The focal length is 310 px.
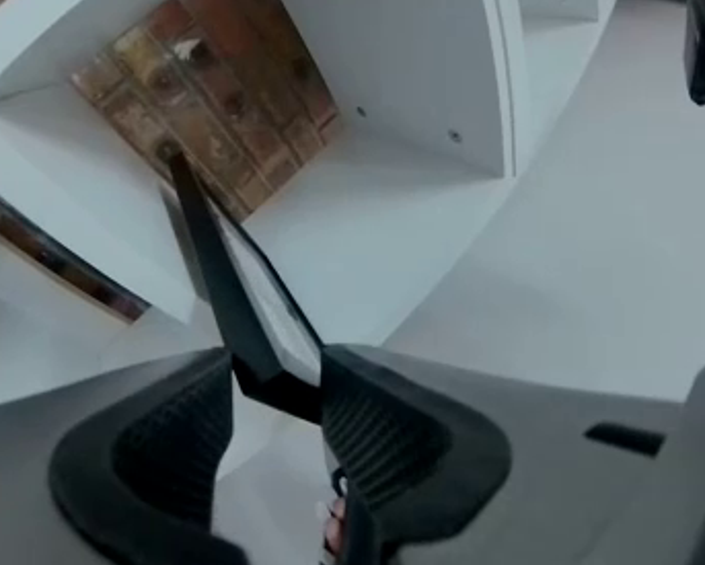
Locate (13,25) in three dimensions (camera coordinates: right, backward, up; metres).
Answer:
(-0.086, -0.031, 0.062)

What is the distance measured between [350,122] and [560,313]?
461 mm

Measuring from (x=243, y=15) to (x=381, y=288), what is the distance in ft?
1.211

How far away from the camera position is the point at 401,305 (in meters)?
0.261

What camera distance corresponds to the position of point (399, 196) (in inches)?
11.75

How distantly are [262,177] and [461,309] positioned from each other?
1.369 ft

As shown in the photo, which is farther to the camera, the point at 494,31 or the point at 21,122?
the point at 494,31

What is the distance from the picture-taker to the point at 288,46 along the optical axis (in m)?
0.341

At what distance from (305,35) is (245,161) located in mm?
202

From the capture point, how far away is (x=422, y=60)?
209 mm

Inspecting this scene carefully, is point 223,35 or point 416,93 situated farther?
point 223,35

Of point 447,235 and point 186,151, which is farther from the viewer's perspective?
point 186,151

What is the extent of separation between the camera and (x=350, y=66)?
27.0 cm

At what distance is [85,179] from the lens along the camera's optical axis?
3.59 inches

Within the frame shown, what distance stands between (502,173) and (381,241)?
125 millimetres

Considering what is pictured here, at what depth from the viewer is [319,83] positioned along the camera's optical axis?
16.02 inches

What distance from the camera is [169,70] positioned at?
0.265m

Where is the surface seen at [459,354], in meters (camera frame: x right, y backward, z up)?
(0.181, -0.547, -0.124)

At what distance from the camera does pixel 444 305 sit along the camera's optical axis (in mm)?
593

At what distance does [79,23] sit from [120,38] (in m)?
0.272

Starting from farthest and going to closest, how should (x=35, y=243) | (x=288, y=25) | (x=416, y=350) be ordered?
(x=416, y=350)
(x=288, y=25)
(x=35, y=243)

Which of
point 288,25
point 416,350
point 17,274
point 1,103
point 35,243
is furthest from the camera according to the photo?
point 416,350

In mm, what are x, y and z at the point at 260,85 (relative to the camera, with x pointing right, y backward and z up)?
(-119, -350, 267)
